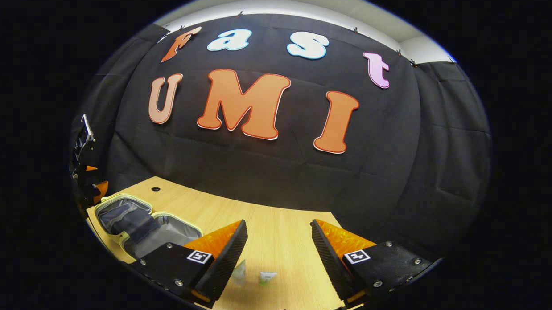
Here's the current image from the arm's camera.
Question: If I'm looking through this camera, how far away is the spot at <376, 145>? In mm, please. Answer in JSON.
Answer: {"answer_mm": 568}

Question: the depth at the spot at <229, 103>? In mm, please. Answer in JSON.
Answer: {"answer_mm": 536}

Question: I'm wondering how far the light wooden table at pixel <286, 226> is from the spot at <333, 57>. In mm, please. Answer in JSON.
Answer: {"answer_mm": 877}

